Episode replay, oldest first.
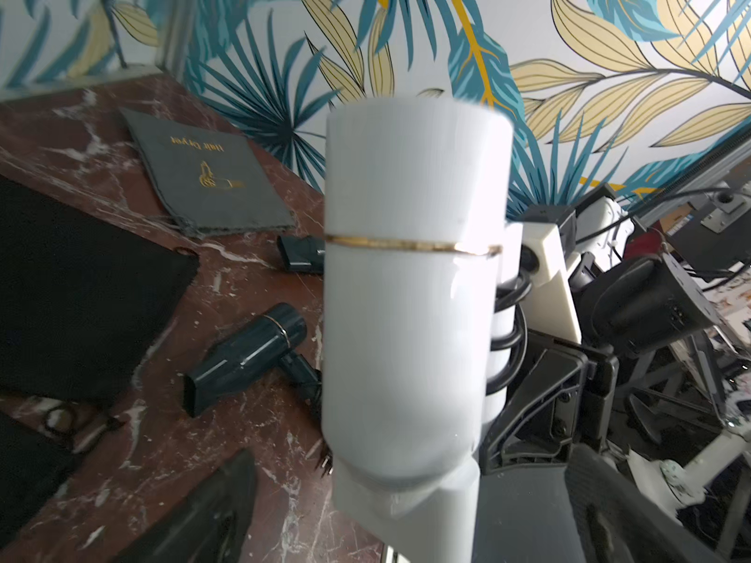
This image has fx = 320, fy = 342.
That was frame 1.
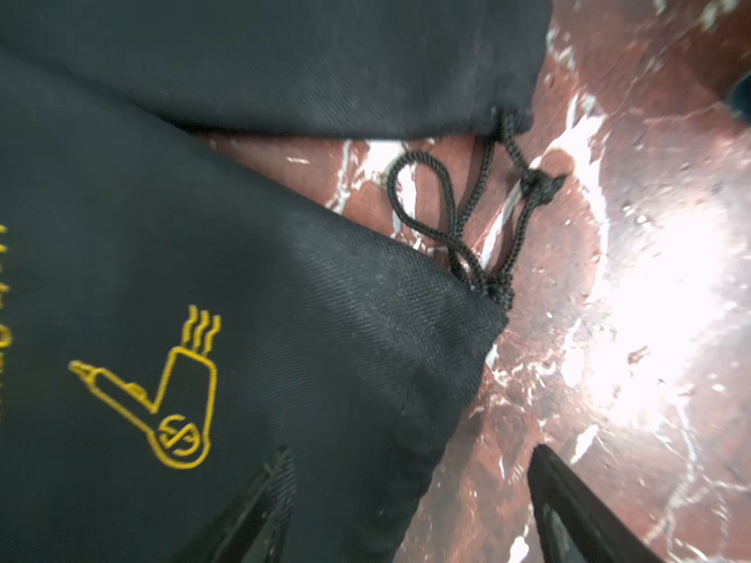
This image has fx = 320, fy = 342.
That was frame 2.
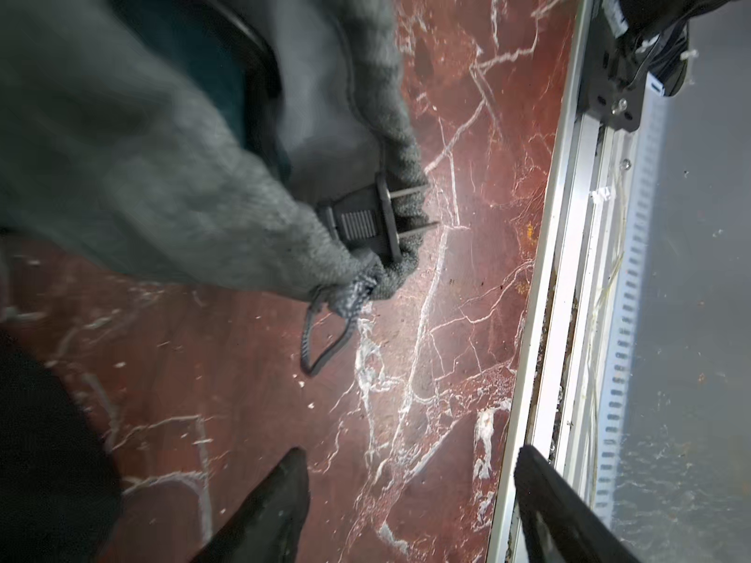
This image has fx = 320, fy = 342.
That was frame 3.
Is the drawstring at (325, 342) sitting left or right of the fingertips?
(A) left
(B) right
A
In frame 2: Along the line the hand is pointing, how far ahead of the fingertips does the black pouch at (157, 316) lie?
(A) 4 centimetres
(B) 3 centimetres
A
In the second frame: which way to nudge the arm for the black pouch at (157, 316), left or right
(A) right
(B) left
B
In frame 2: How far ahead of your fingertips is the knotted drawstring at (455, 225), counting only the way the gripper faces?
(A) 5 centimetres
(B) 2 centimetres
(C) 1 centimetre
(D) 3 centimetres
A
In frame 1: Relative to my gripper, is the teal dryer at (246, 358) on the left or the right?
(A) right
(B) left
B
